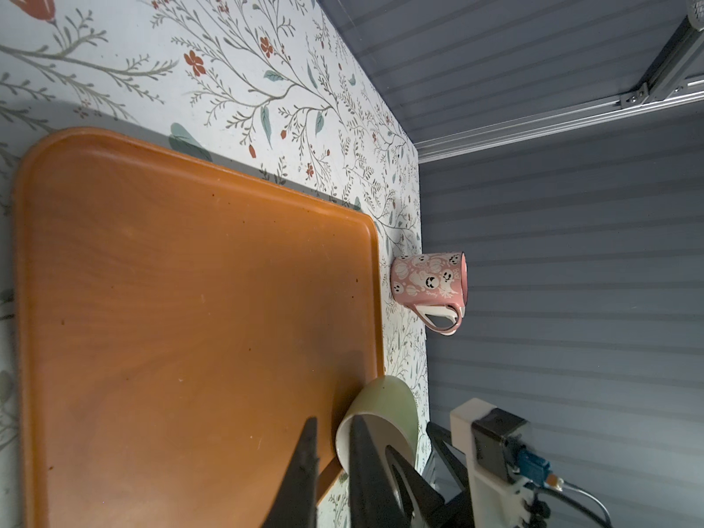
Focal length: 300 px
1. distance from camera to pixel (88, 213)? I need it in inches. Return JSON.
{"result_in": 5.1}
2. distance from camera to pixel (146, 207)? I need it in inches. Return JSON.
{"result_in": 6.1}
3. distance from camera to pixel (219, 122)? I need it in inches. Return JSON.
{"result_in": 8.1}
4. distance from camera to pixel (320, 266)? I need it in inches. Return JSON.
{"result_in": 12.3}
